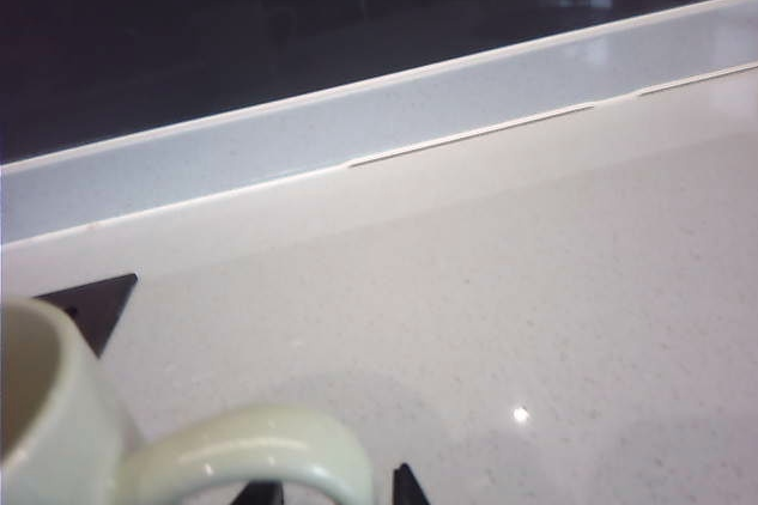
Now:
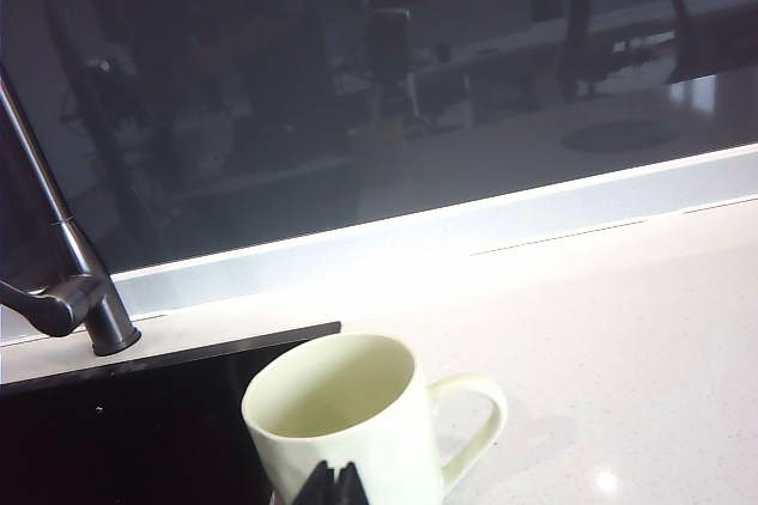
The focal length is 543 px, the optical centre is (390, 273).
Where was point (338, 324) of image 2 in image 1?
[131, 279]
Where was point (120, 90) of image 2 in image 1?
out of view
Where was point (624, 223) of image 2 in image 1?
[564, 112]
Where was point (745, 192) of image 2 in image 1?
[717, 65]
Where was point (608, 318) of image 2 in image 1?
[566, 241]
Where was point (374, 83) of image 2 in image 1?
out of view
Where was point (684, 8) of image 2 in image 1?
out of view
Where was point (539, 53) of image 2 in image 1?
out of view
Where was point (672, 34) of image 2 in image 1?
out of view
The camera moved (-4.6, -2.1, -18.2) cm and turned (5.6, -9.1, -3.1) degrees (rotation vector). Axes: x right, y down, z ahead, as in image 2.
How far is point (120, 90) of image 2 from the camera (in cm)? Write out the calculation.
In image 1: out of view, so can't triangulate
Depth ≈ 54.6 cm
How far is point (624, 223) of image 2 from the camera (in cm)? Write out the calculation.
In image 1: (564, 112)
Lens distortion: small
Without the rotation = (564, 112) rotated by (-5.6, 9.1, 3.1) degrees = (667, 172)
Disparity in y = 172 - 223 = -51 px
Pixels from centre = 172 - 273 = -101 px
Depth = (focal length × move down - pixels from centre × move ahead) / disparity = (543 × (-2.1) - (-101) × (-18.2)) / (-51) = (-1140.3 - 1838.2) / (-51) = -2978.5 / (-51) = 58.4 cm
